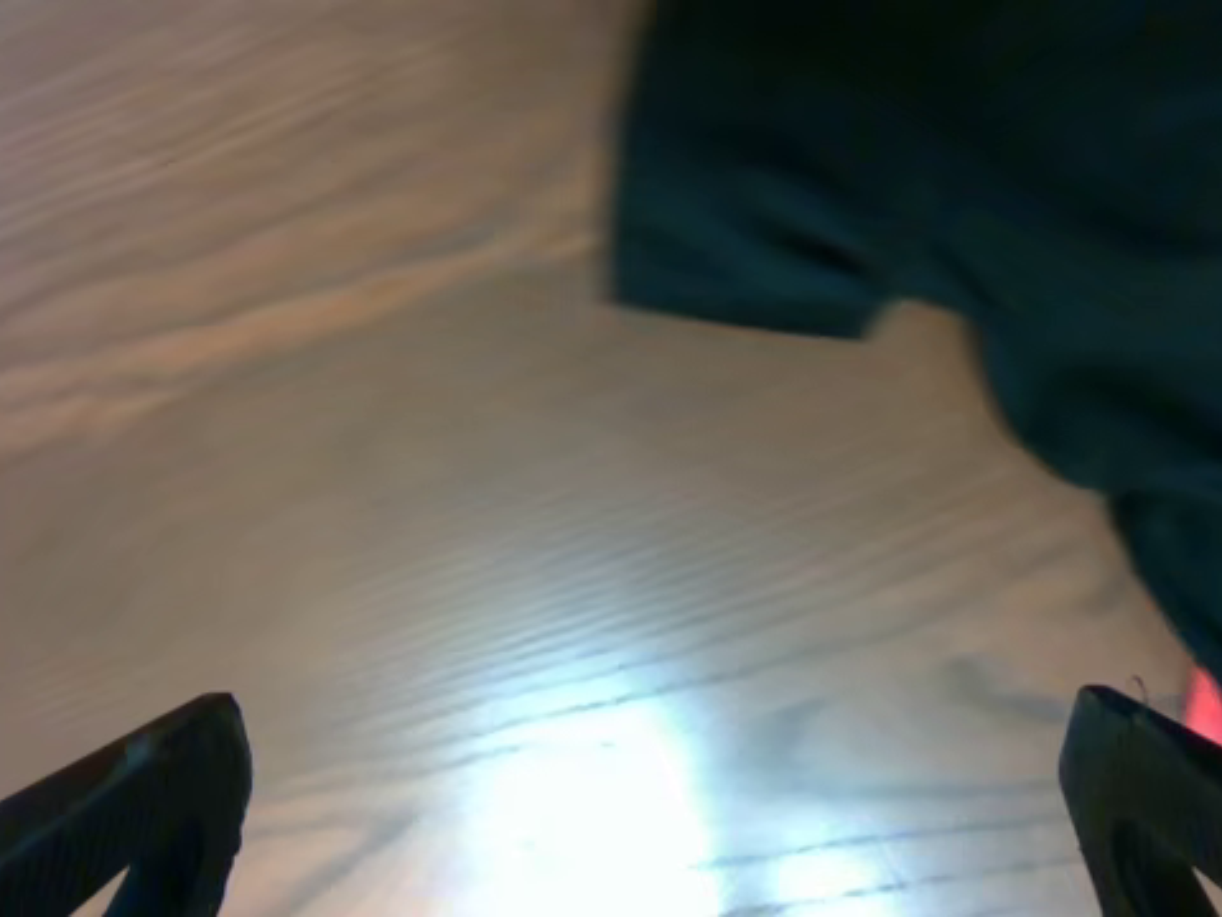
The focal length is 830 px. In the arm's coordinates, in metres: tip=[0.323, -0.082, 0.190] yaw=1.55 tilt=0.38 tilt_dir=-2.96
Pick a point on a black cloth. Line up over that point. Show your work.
Black cloth: at (1157, 179)
Where the gripper would land: (697, 520)
Offset right in the picture ≈ 0.142 m
Offset up in the picture ≈ 0.111 m
Picture right, in the arm's axes = (cos(yaw), sin(yaw)) = (cos(1.55), sin(1.55)) = (0.021, 1.000)
Picture up, in the arm's axes = (-sin(yaw), cos(yaw)) = (-1.000, 0.021)
Move = offset right * picture right + offset up * picture up = 0.142 * (0.021, 1.000) + 0.111 * (-1.000, 0.021) = (-0.108, 0.144) m
Goal = tip + move = (0.323, -0.082) + (-0.108, 0.144) = (0.215, 0.062) m
Distance to move = sqrt((-0.108)^2 + 0.144^2) = 0.180 m
Lined up before the move (within 0.02 m)? 0.180 >= 0.02, so no
